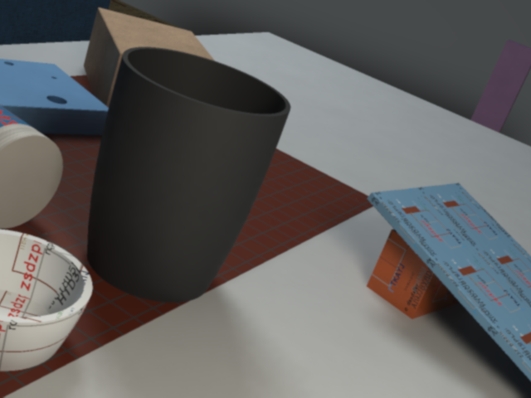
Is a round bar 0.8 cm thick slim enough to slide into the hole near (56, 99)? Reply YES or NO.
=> YES
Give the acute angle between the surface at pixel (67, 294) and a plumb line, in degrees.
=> 14 degrees
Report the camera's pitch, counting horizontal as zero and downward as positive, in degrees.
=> 21 degrees
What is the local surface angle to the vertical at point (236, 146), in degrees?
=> 1 degree
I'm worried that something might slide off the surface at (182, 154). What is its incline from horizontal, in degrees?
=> 89 degrees
